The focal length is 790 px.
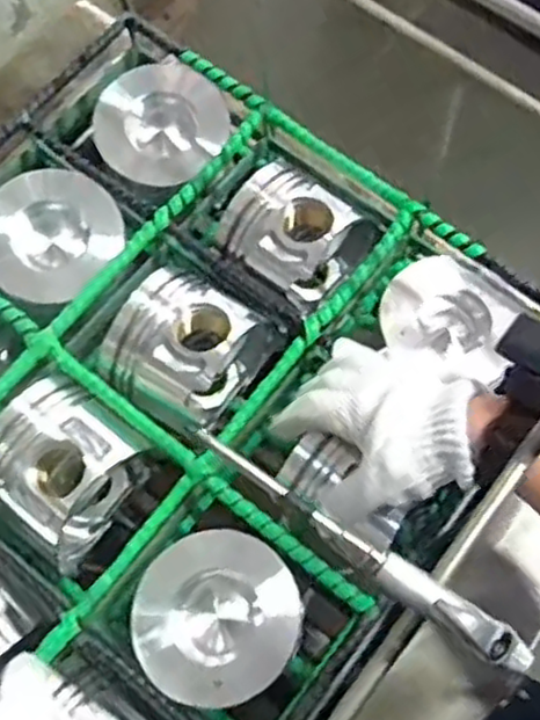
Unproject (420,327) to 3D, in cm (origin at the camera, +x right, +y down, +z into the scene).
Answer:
(11.5, -2.5, 60.1)

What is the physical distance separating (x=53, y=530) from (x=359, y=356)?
24.3 cm

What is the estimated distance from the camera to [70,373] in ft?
1.952

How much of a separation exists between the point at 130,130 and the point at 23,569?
0.354m

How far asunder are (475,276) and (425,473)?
0.206 meters

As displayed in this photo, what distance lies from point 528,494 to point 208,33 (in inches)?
54.47

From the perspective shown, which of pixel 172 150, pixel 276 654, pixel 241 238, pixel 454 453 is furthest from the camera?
pixel 172 150

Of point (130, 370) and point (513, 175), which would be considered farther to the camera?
point (513, 175)

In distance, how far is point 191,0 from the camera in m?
1.569

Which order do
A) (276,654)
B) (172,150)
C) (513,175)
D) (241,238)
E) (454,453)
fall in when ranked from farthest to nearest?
(513,175) > (172,150) > (241,238) > (276,654) > (454,453)

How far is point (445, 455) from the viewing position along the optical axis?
46.0cm

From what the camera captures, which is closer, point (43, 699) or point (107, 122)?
point (43, 699)

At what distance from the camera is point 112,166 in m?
0.649

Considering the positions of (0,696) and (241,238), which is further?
(241,238)

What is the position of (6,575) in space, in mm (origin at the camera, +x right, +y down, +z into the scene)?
(-182, 149, 565)

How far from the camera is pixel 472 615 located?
1.080 feet

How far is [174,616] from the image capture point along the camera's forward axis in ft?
1.824

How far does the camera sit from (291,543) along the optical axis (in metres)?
0.553

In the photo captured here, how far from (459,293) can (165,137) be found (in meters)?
0.284

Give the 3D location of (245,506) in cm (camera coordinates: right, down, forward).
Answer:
(-1.7, 10.2, 55.9)

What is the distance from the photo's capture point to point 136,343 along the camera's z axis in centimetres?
59.4

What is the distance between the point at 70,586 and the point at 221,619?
0.127 m

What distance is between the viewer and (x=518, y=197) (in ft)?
4.189
